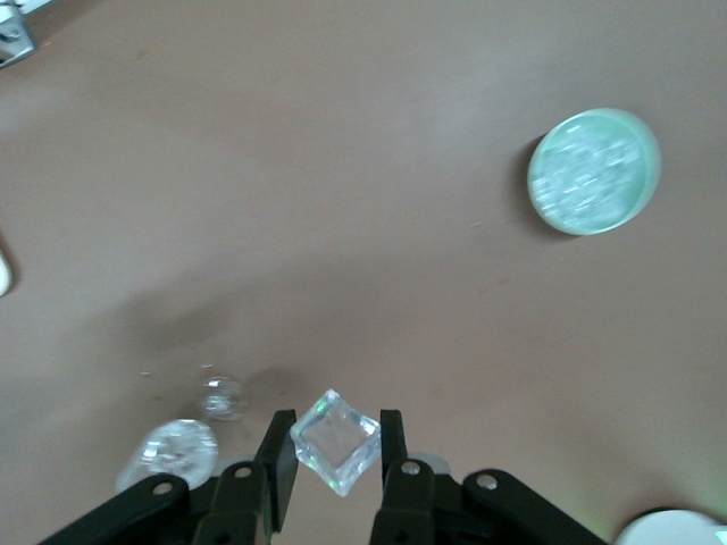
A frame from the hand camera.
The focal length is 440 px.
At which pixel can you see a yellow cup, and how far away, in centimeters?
I can't spot any yellow cup.

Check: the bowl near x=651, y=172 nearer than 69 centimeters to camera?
Yep

